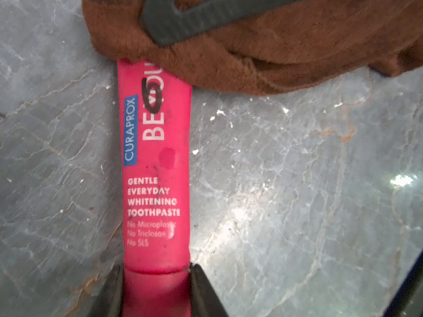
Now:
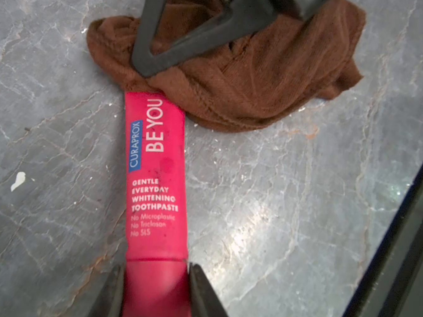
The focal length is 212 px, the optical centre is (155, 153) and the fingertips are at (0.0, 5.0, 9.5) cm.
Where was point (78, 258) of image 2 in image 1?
[65, 277]
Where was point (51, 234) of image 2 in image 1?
[32, 248]
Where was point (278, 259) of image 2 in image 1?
[297, 284]
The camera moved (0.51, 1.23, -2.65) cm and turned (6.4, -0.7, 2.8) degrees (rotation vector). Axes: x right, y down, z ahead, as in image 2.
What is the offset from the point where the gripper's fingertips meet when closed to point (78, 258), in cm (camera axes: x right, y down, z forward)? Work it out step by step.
In image 1: (65, 277)
Lens distortion: small
Corrected for the turn = (65, 277) rotated by (-6.4, 0.7, -2.8) degrees = (68, 315)
Disparity in y = 315 − 258 = 57 px
Pixels from centre = 315 − 153 = 162 px
Depth = (focal length × move down − pixels from centre × move ahead) / disparity = (212 × 1.23 − 162 × (-2.65)) / 57 = (260.76 − (-429.3)) / 57 = 690.06 / 57 = 12.1 cm
Right of the camera ≈ -4.4 cm
Down from the camera ≈ 5.6 cm
From the fingertips = (right, down, depth) − fingertips = (-4.4, 5.6, 12.1) − (0.0, 5.0, 9.5) = (-4.4, 0.6, 2.6) cm
Is that point where the fingertips would close? no
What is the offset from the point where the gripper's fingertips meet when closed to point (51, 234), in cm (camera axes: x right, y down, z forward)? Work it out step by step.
In image 1: (32, 248)
Lens distortion: small
Corrected for the turn = (32, 248) rotated by (-6.4, 0.7, -2.8) degrees = (34, 284)
Disparity in y = 284 − 234 = 50 px
Pixels from centre = 284 − 153 = 131 px
Depth = (focal length × move down − pixels from centre × move ahead) / disparity = (212 × 1.23 − 131 × (-2.65)) / 50 = (260.76 − (-347.15)) / 50 = 607.91 / 50 = 12.2 cm
Right of the camera ≈ -6.0 cm
Down from the camera ≈ 4.3 cm
From the fingertips = (right, down, depth) − fingertips = (-6.0, 4.3, 12.2) − (0.0, 5.0, 9.5) = (-6.0, -0.7, 2.7) cm
Is that point where the fingertips would close? no
